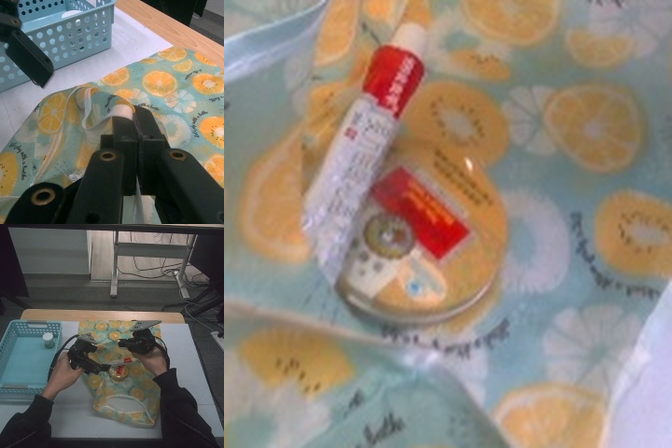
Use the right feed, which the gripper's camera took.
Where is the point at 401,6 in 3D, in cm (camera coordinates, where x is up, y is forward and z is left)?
(10.4, 28.1, 2.3)

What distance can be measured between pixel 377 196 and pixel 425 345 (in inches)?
2.22

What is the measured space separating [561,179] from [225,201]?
165 millimetres

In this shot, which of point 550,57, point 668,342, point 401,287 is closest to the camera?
point 401,287

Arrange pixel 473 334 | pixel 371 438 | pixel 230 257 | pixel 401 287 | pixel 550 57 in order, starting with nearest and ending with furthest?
pixel 230 257 < pixel 371 438 < pixel 401 287 < pixel 473 334 < pixel 550 57

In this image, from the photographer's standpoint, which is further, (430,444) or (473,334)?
(473,334)

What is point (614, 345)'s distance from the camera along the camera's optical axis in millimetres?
225

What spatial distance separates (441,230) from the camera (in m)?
0.205

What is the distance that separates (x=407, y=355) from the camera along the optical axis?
17.0 cm

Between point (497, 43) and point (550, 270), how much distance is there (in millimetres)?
121

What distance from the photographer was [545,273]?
0.774 ft

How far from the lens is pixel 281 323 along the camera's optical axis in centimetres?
15.1

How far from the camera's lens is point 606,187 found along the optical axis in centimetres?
26.4

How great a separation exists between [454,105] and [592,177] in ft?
0.229

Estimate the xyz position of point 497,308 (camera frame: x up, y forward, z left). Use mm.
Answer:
(-32, 223, -18)

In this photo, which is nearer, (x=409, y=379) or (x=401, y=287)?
(x=409, y=379)

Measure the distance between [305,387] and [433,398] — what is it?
3.9 cm

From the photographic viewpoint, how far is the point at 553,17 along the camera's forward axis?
30.0 cm

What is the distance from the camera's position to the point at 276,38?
0.118m

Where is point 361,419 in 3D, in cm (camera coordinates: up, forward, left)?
(-5.6, 16.3, 2.5)

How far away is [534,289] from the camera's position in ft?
0.759

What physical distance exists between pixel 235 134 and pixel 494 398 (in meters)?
0.137

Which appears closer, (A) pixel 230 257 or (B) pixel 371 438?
(A) pixel 230 257
